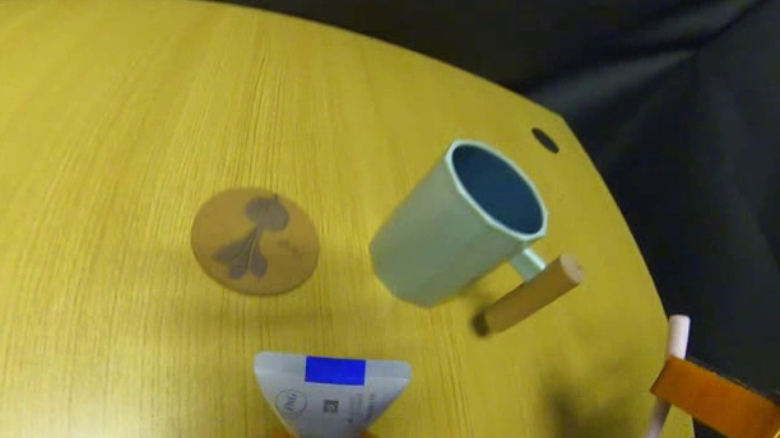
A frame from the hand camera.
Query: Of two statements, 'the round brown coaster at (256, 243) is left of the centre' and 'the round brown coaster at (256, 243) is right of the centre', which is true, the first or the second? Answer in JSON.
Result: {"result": "the first"}
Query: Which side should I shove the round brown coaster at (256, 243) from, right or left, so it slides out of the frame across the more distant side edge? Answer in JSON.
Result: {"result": "left"}
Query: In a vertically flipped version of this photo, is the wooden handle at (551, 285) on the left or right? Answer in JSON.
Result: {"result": "right"}
